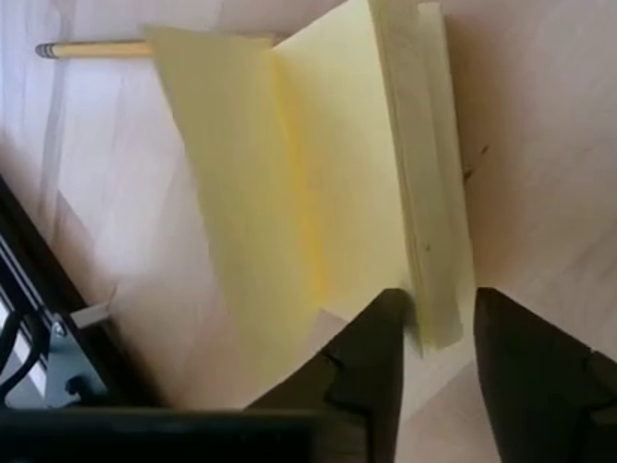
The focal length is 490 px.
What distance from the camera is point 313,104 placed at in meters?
0.128

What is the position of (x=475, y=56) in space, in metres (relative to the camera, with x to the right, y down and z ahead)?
(0.042, -0.045, 0.118)

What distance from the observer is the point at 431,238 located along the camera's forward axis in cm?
10.7

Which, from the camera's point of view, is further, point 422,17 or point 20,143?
point 20,143

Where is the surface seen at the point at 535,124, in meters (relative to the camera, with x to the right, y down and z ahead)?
(0.055, -0.026, 0.111)

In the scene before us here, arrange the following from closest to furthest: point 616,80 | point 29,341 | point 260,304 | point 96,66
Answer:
point 616,80
point 260,304
point 96,66
point 29,341

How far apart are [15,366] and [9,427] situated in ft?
1.230

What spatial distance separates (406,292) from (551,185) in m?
0.045

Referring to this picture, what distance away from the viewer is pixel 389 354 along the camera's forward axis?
72 mm

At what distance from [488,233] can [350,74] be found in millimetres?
56

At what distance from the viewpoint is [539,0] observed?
0.104 m

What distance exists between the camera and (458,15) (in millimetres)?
119

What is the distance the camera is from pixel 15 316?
0.359 m

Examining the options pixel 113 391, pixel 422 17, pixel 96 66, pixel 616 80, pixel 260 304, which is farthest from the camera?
pixel 113 391

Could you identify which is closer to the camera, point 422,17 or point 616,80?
point 616,80

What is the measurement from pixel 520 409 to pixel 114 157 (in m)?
0.241

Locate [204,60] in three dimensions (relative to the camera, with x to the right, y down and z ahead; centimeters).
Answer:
(-2.6, -4.4, 13.0)

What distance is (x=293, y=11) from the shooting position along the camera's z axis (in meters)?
0.156

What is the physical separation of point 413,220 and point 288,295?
5.3 cm

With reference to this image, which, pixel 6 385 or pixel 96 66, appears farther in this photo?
pixel 6 385

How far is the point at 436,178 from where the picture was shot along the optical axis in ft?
0.350

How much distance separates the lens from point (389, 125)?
104mm

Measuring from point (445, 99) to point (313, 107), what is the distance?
3.4 centimetres
